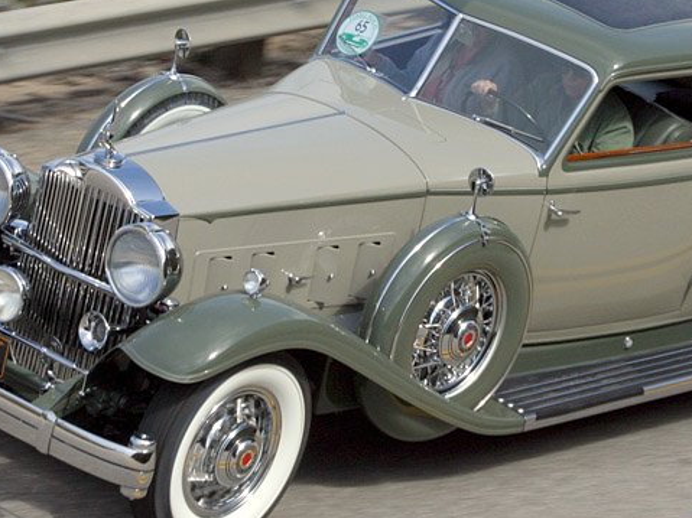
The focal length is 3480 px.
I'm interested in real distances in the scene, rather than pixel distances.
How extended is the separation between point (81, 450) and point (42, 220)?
159cm

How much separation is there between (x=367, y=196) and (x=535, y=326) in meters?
1.31

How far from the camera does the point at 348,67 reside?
42.5 ft

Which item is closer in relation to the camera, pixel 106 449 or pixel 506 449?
pixel 106 449

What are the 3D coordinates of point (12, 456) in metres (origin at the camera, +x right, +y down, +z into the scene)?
(-1.11, 0.66, 11.58)

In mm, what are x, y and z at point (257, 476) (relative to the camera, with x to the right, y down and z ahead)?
(-273, 675, 10801)

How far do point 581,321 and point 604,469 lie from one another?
0.70m

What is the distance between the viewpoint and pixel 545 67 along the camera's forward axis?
1215cm

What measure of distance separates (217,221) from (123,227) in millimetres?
345

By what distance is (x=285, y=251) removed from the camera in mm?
11119

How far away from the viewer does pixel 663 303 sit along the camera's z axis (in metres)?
12.9

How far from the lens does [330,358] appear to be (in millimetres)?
11037

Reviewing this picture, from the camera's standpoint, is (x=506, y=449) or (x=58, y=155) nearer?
(x=506, y=449)

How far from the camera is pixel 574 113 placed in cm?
1195

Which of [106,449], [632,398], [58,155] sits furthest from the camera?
[58,155]

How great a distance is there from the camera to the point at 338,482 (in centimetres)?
1165

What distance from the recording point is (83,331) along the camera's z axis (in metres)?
10.7

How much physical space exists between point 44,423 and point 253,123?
6.93 feet

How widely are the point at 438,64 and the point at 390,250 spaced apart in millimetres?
1209

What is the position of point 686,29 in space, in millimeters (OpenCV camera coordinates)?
(1225, -825, 12501)

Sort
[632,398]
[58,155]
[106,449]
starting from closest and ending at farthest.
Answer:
1. [106,449]
2. [632,398]
3. [58,155]

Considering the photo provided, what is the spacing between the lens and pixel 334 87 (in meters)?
12.6
